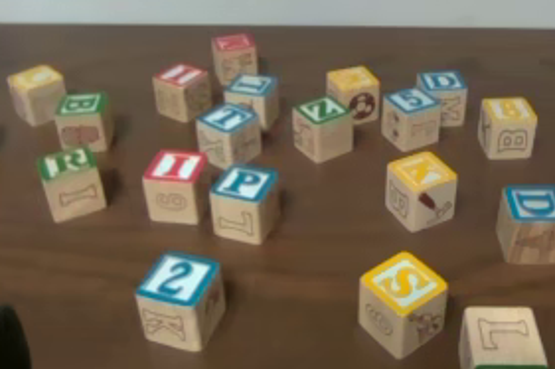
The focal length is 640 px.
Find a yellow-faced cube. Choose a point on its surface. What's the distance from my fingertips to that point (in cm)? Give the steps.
Where the fingertips would meet: pixel (342, 360), depth ≈ 9.5 cm
Yellow-faced cube: pixel (399, 287), depth ≈ 28.1 cm
Ahead = object depth - fingertip depth = 28.1 - 9.5 = 18.6 cm
Right of the fingertips ≈ 2.5 cm
Down from the fingertips ≈ 3.6 cm
Straight-line distance = √(ahead² + right² + down²) = √(18.6² + 2.5² + 3.6²) = 19.1 cm
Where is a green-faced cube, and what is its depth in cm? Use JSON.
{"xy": [500, 344], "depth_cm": 25.8}
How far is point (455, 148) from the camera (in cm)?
43.1
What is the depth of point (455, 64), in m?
0.54
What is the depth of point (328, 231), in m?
0.36
